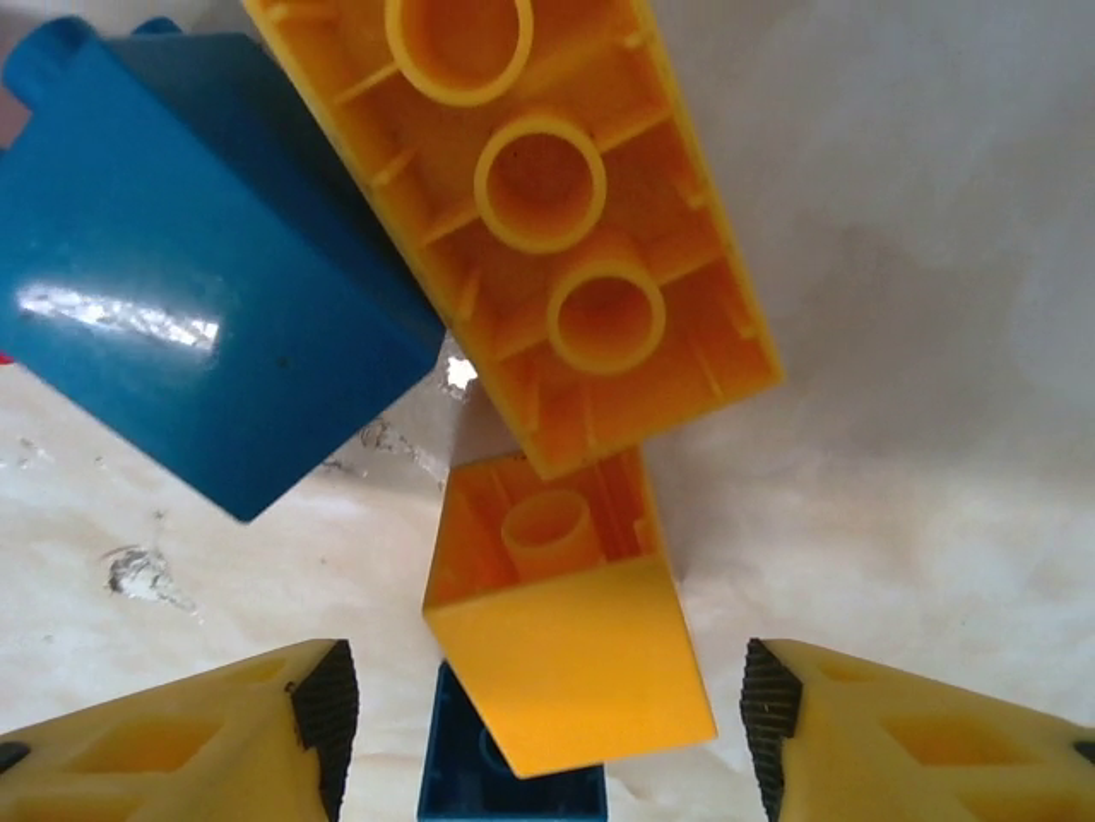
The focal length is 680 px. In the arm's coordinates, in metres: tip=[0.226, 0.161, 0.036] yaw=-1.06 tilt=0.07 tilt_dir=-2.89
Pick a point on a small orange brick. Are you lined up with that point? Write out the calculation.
Small orange brick: pixel (568, 643)
Where the gripper would land: (552, 672)
Offset right in the picture ≈ 0.002 m
Offset up in the picture ≈ 0.008 m
Picture right, in the arm's axes = (cos(yaw), sin(yaw)) = (cos(-1.06), sin(-1.06)) = (0.489, -0.872)
Picture up, in the arm's axes = (-sin(yaw), cos(yaw)) = (0.872, 0.489)
Move = offset right × picture right + offset up × picture up = 0.002 × (0.489, -0.872) + 0.008 × (0.872, 0.489) = (0.008, 0.002) m
Goal = tip + move = (0.226, 0.161) + (0.008, 0.002) = (0.234, 0.163) m
Distance to move = √(0.008² + 0.002²) = 0.008 m
Lined up (within 0.02 m)? 0.008 < 0.02, so yes
